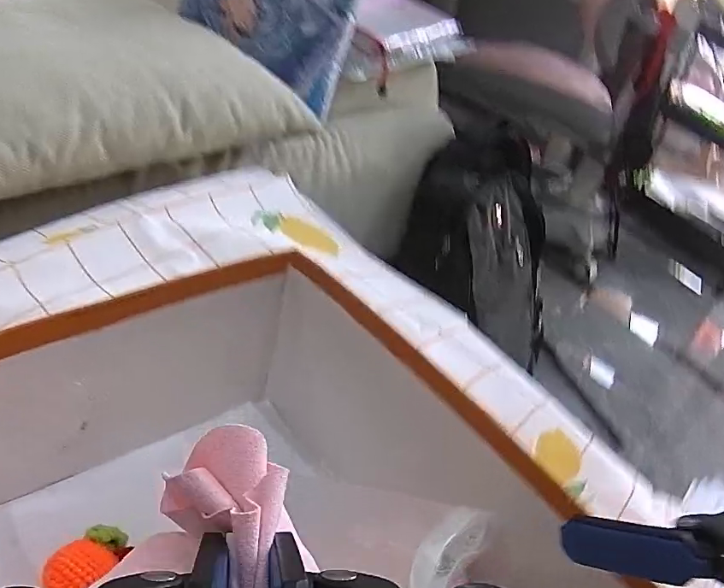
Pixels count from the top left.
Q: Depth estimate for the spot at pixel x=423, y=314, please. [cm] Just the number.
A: 53.8
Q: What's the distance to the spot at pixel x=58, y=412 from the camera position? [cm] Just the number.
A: 28.1
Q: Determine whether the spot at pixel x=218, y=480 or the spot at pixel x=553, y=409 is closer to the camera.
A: spot at pixel x=218, y=480
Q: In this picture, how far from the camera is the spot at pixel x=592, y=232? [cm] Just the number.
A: 153.7
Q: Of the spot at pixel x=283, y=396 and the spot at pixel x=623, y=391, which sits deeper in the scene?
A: spot at pixel x=623, y=391
